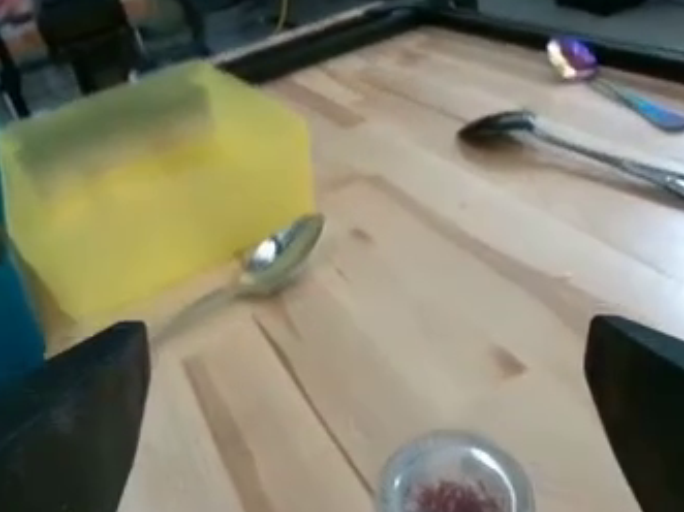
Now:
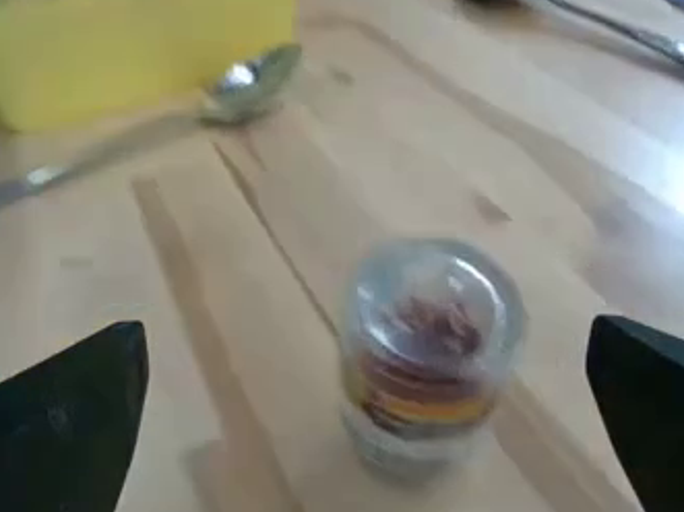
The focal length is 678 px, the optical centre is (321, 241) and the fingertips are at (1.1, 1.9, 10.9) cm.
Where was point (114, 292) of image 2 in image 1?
[177, 477]
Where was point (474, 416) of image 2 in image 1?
out of view
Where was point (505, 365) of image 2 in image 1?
out of view
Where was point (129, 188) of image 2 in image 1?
[180, 368]
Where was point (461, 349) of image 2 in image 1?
out of view
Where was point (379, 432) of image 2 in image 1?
out of view
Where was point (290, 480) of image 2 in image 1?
out of view
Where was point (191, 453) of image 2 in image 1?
out of view
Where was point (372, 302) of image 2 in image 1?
[402, 497]
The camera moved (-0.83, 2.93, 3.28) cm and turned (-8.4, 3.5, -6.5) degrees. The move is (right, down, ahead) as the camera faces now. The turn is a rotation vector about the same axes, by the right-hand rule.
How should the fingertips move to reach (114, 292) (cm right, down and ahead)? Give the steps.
In image 1: (177, 477)
Lens distortion: small
Corrected for the turn = (177, 477) rotated by (8.4, -3.5, 6.5) degrees = (119, 354)
Parallax in y = 354 - 292 = 62 px
Pixels from centre = 354 - 241 = 113 px
Depth = (focal length * move down - pixels from centre * move ahead) / parallax = (678 * 2.93 - 113 * 3.28) / 62 = (1986.54 - 370.64) / 62 = 1615.9 / 62 = 26.1 cm
Right of the camera = (x - centre x) * depth / focal length = (114 - 321) * 26.1 / 678 = -8.0 cm
Down from the camera = (y - centre y) * depth / focal length = (292 - 241) * 26.1 / 678 = 2.0 cm
From the fingertips = (right, down, depth) - fingertips = (-8.0, 2.0, 26.1) - (1.1, 1.9, 10.9) = (-9.1, 0.1, 15.2) cm
Is that point where the fingertips would close? no
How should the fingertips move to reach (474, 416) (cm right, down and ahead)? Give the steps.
In image 1: out of view, so can't triangulate
Estimated depth: about 15.8 cm
Right of the camera = (x - centre x) * depth / focal length = (474 - 321) * 15.8 / 678 = 3.6 cm
Down from the camera = (y - centre y) * depth / focal length = (416 - 241) * 15.8 / 678 = 4.1 cm
From the fingertips = (right, down, depth) - fingertips = (3.6, 4.1, 15.8) - (1.1, 1.9, 10.9) = (2.5, 2.2, 4.9) cm
Is that point where the fingertips would close? no
